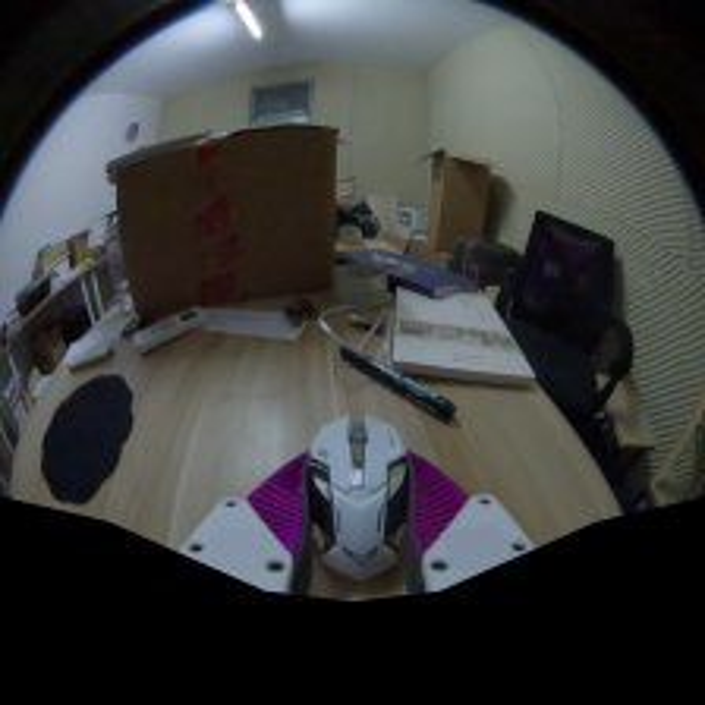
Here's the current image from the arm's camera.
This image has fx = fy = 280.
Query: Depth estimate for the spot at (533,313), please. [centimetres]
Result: Approx. 99.9 centimetres
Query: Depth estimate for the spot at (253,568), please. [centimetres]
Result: Approx. 6.9 centimetres
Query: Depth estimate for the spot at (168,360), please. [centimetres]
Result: Approx. 31.3 centimetres
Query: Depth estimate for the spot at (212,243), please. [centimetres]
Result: Approx. 39.7 centimetres
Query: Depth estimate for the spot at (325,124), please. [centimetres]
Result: Approx. 258.7 centimetres
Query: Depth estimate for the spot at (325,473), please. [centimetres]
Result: Approx. 13.9 centimetres
